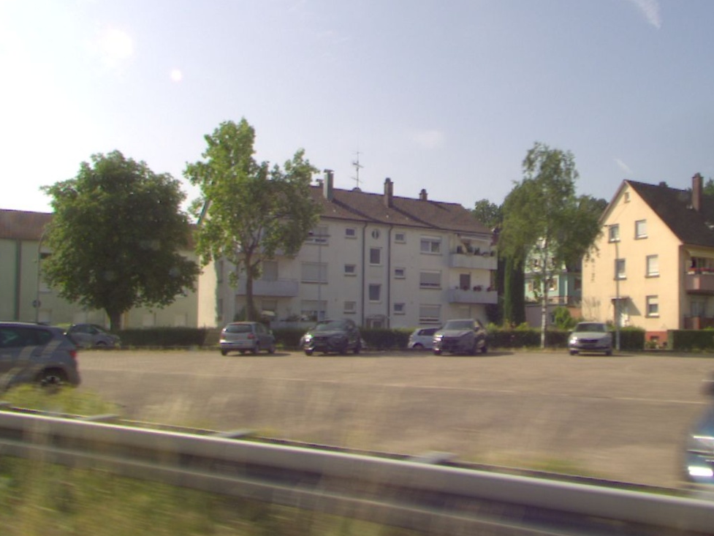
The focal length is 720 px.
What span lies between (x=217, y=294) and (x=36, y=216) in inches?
915

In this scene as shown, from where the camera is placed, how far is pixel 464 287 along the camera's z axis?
57.2 meters

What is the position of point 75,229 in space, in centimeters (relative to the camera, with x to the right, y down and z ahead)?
(-1821, -231, 4861)

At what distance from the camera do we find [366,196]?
60.0 m

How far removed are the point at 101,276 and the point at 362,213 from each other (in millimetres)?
19160

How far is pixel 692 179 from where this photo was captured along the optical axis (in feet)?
176

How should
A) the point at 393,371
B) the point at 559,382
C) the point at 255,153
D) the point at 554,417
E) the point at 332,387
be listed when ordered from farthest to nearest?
the point at 255,153 → the point at 393,371 → the point at 559,382 → the point at 332,387 → the point at 554,417

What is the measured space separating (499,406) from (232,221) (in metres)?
24.1

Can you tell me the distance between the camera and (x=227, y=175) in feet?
114

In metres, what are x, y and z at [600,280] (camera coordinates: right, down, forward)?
(18.83, 0.90, 54.15)

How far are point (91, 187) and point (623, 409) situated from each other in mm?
45192

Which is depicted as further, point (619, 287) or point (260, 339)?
point (619, 287)

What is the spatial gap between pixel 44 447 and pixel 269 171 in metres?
36.0

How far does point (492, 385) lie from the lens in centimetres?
1737

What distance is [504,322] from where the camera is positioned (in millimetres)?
49820

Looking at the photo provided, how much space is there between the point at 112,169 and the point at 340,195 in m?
16.9

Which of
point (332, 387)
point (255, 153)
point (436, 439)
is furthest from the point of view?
point (255, 153)

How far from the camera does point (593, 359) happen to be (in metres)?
27.5

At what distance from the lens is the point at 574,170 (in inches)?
1437

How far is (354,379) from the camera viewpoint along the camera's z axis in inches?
759

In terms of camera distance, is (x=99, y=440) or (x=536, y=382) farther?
(x=536, y=382)

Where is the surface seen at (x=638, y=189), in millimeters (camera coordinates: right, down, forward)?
(20905, -5648, 51992)

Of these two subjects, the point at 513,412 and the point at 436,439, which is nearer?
the point at 436,439
